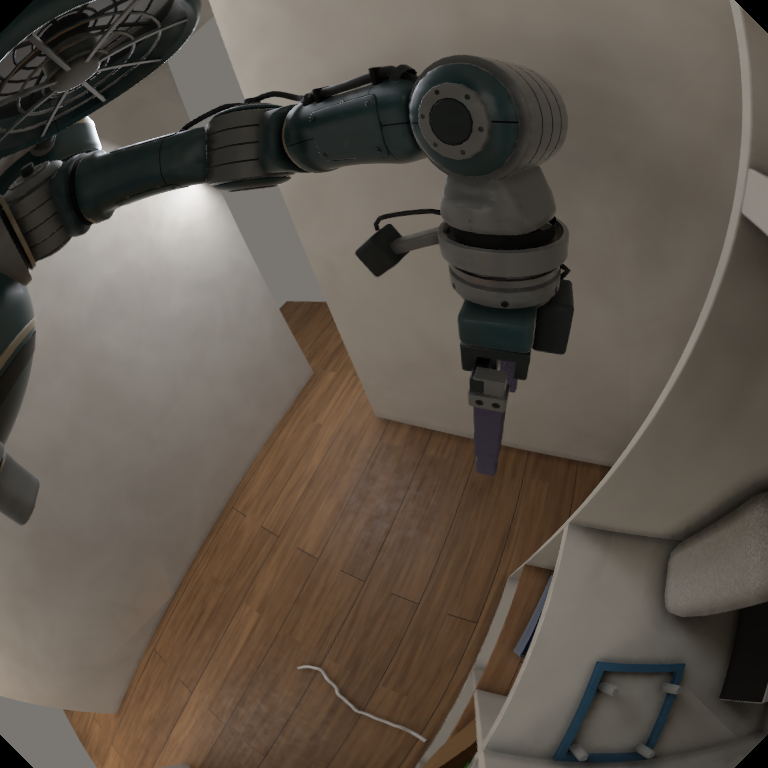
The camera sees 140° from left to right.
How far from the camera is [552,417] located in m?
1.261

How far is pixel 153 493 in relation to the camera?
49.78 inches

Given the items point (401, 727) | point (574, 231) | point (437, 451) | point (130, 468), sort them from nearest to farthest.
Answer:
point (574, 231) < point (401, 727) < point (130, 468) < point (437, 451)

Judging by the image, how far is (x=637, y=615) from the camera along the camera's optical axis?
29.6cm

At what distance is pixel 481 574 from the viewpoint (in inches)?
46.64

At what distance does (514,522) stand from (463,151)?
154.1cm

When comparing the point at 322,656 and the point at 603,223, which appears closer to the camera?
the point at 603,223

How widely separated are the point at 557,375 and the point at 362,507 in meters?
1.140

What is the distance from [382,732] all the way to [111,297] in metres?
2.227

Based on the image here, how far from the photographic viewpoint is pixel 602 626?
1.021ft

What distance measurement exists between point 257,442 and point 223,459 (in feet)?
0.945

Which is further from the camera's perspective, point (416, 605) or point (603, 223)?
point (416, 605)

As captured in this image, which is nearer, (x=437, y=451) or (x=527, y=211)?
(x=527, y=211)

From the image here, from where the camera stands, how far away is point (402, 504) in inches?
59.77

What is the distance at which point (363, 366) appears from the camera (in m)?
1.585

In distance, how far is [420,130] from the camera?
0.102 meters

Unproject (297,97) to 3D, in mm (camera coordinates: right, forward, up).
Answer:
(-69, 168, 227)

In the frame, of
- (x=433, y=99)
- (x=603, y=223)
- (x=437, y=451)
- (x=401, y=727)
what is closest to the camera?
(x=433, y=99)

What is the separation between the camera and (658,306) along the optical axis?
0.673 m

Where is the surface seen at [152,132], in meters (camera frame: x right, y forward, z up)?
(-1.090, 0.838, 1.184)

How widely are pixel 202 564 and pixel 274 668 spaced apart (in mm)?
785

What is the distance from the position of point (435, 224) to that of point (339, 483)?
1.390 m

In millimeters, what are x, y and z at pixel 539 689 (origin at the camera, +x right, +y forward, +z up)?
(242, 276, -476)
